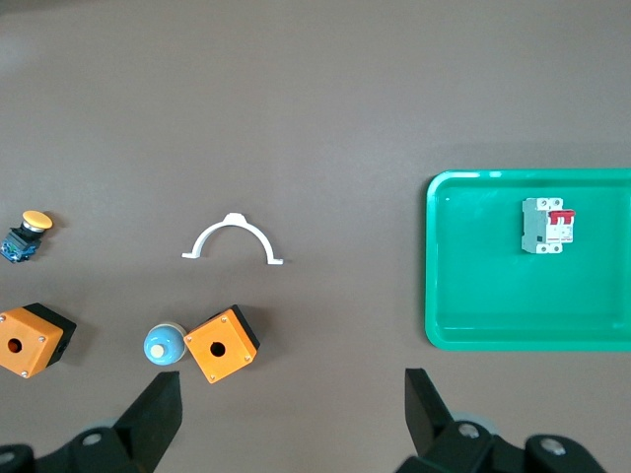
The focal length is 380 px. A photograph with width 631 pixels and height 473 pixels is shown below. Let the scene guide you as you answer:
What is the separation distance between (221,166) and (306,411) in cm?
40.7

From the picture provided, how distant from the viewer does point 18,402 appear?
2.035 ft

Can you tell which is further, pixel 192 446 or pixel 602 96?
pixel 192 446

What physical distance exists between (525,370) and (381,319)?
238 mm

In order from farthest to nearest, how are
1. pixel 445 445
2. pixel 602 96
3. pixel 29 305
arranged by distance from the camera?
pixel 29 305, pixel 602 96, pixel 445 445

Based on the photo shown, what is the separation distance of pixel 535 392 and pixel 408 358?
0.672 ft

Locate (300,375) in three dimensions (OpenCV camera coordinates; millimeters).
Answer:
(-28, 217, 600)

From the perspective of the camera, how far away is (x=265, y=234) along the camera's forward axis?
585mm

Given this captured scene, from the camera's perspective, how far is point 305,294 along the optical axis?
1.935 feet

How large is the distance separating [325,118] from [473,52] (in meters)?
0.236

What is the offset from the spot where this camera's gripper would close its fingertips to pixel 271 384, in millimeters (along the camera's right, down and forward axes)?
(-62, 173, 439)

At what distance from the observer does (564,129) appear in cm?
55.7

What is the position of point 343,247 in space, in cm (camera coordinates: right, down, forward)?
(3.9, 1.5, 58.3)

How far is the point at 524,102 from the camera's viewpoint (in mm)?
556

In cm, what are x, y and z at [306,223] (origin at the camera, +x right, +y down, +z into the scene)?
(-1.8, -2.3, 58.2)

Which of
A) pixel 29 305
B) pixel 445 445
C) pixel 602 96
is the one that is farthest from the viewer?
pixel 29 305

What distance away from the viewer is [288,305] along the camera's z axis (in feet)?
1.943

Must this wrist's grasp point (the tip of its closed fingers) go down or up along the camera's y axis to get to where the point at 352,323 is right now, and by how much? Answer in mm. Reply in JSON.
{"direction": "down", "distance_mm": 73}

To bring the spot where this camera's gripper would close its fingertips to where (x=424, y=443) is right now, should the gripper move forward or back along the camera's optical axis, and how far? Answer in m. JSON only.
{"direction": "back", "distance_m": 0.044}

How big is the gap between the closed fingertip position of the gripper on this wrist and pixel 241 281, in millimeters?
441

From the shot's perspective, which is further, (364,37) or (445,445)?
(364,37)

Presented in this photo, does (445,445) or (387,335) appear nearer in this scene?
(445,445)

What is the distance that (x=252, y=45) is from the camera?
56.5cm

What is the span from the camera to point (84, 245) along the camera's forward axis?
0.597 metres

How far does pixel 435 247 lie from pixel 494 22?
13.40 inches

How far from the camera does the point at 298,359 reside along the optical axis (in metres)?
0.598

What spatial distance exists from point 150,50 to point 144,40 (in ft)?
0.056
